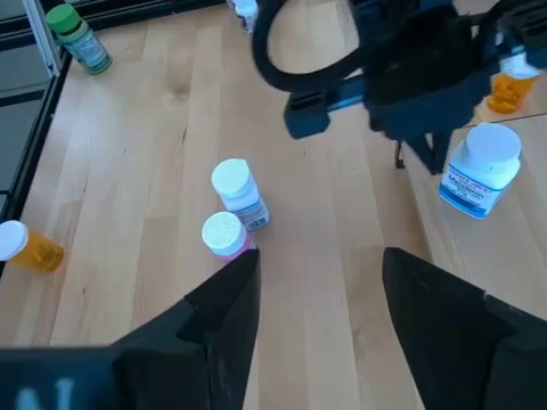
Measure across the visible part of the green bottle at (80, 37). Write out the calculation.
Physical span: about 4.8 cm
Edges: (66, 48), (91, 30)
Apparent span = sqrt((91 - 66)^2 + (48 - 30)^2) = 31 px
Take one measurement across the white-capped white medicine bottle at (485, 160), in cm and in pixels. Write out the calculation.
Physical span: about 8.2 cm
Edges: (455, 205), (508, 128)
Apparent span = sqrt((508 - 455)^2 + (205 - 128)^2) = 93 px
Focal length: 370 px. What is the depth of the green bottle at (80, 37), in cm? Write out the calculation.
Depth = focal length * physical span / apparent span = 370 * 4.8 / 31 = 57.3 cm
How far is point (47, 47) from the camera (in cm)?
62.5
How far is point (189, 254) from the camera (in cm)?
42.1
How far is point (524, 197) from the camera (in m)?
0.337
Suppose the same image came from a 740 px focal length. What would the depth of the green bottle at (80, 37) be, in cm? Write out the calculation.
Depth = focal length * physical span / apparent span = 740 * 4.8 / 31 = 114.6 cm
